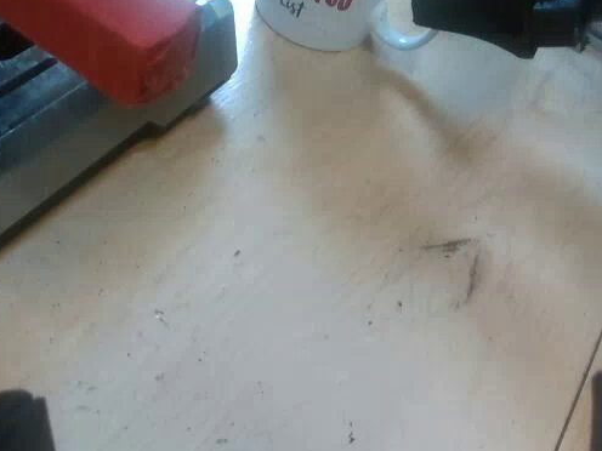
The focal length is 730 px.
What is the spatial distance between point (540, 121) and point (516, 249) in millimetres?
124

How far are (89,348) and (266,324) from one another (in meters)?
0.079

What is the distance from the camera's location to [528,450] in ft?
1.085

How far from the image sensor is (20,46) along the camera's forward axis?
1.088 ft

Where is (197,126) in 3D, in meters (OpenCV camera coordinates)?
(-0.057, -0.054, 0.405)

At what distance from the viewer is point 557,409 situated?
35.0cm

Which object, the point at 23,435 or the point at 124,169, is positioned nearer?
the point at 23,435

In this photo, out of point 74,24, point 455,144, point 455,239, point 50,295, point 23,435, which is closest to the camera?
point 23,435

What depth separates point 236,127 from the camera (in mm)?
412

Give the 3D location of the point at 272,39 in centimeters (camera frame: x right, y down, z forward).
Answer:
(-1.8, -11.8, 47.4)

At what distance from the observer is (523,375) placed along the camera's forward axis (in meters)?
0.357

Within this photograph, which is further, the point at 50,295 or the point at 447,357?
the point at 447,357

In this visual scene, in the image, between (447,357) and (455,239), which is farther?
(455,239)

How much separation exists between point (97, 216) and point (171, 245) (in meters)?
0.037

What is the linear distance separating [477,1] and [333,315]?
0.197 m

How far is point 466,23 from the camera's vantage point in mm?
428

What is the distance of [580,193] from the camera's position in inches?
18.12

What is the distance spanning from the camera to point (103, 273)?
1.079ft

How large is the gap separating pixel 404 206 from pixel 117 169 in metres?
0.156

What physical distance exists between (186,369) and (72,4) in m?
0.198

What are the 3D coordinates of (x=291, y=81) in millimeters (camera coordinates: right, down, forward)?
(-6, -87, 452)

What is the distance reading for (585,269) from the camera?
41.7cm

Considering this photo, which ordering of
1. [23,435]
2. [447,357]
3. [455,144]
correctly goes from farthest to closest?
[455,144]
[447,357]
[23,435]
